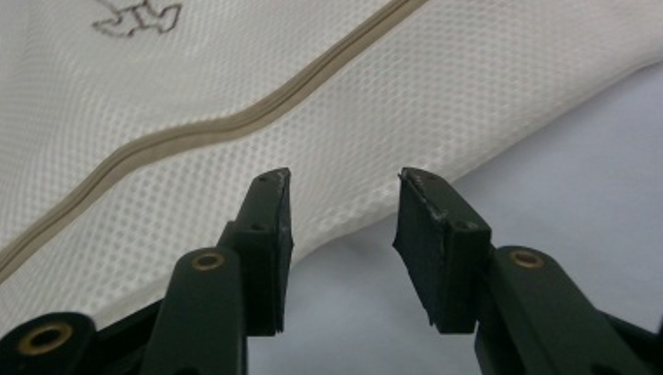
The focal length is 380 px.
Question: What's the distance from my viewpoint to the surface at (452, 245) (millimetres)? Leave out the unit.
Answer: 72

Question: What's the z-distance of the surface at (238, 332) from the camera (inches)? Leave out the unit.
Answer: 2.1

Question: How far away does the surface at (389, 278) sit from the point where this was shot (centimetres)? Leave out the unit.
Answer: 13.7

